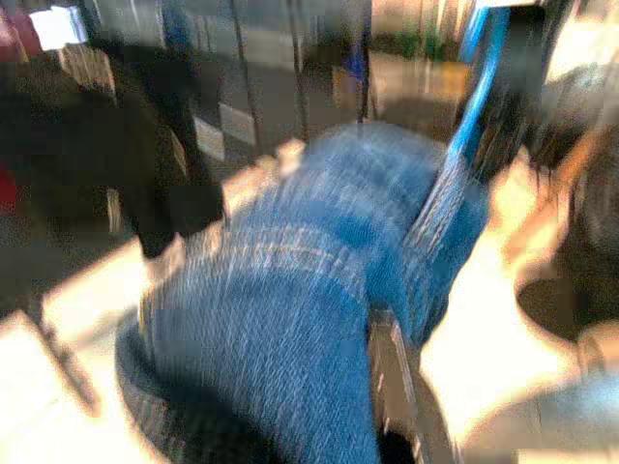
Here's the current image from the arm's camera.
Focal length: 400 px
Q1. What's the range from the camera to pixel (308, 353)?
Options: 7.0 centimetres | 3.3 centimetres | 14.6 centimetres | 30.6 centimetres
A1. 7.0 centimetres

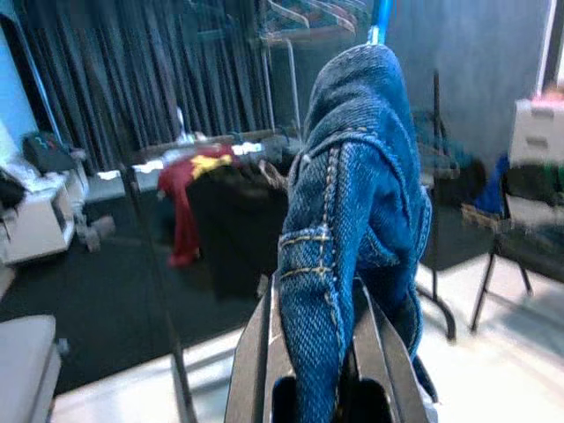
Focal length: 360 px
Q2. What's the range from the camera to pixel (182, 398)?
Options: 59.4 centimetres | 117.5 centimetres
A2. 117.5 centimetres

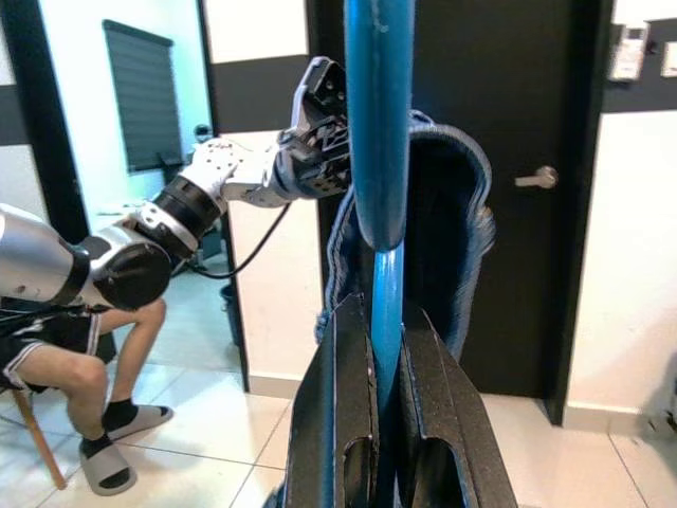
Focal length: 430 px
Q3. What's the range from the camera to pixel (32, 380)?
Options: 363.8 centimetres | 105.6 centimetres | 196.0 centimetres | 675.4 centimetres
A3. 105.6 centimetres

